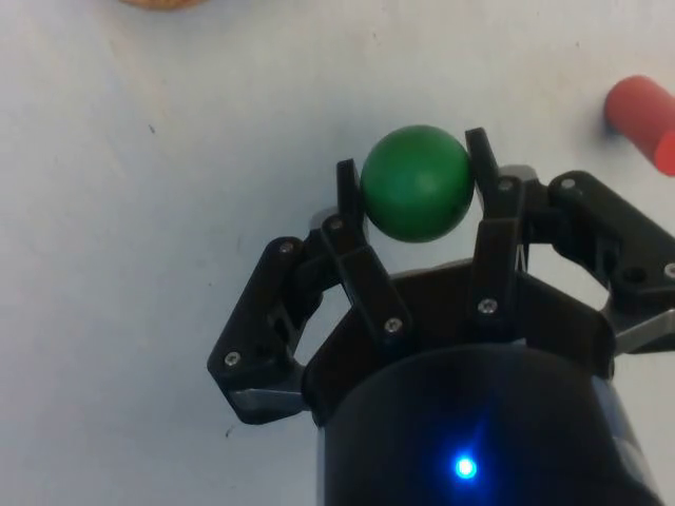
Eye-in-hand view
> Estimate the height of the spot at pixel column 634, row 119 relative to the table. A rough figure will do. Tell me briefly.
Its height is 3 centimeters.
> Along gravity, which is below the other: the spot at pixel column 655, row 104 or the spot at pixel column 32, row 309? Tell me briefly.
It's the spot at pixel column 32, row 309.
